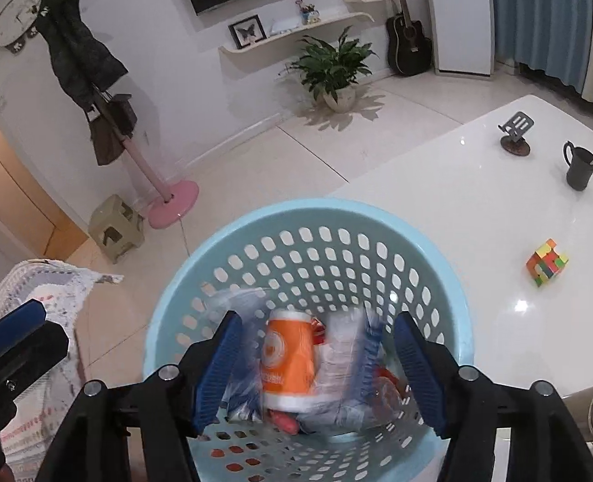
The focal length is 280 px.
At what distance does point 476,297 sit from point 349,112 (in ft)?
4.897

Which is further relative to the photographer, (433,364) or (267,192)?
(267,192)

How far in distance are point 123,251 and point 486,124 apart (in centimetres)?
184.0

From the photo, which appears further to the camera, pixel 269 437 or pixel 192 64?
pixel 192 64

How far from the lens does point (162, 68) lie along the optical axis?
1.209 meters

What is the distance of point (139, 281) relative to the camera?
49.94 inches

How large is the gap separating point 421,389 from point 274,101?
6.046ft

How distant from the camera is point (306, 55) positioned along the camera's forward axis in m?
1.386

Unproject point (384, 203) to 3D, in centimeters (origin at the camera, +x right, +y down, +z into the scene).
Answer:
(18.3, -7.9, 56.6)

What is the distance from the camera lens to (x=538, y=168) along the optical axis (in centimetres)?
48.7

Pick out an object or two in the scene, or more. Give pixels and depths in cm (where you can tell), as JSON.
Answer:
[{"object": "orange paper cup", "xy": [286, 359]}, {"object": "phone stand", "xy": [517, 132], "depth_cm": 50.7}, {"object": "colourful cube", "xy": [545, 262], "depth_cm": 32.5}, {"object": "basket", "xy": [311, 222], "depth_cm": 27.7}, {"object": "black mug", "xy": [578, 166]}]

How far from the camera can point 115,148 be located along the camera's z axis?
1108 mm

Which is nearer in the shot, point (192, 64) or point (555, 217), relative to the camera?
point (555, 217)

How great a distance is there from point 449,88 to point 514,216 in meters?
1.605

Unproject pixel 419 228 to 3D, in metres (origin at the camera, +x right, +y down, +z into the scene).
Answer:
(0.236, -0.025, 0.504)

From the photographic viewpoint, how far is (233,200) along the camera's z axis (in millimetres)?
1381

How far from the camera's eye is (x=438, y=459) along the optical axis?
264 millimetres

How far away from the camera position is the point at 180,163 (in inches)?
64.58
